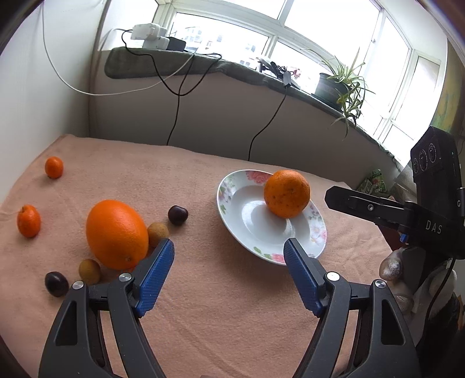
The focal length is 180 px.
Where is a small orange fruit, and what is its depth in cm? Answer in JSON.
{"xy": [286, 193], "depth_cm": 24.7}
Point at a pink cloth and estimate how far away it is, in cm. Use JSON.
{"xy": [230, 314], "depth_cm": 15.0}
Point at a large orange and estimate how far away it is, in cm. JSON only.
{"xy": [116, 235], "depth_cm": 12.5}
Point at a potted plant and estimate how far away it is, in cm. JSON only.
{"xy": [344, 89], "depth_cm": 41.1}
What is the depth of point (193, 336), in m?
0.122
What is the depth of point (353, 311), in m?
0.178
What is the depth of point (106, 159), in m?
0.254
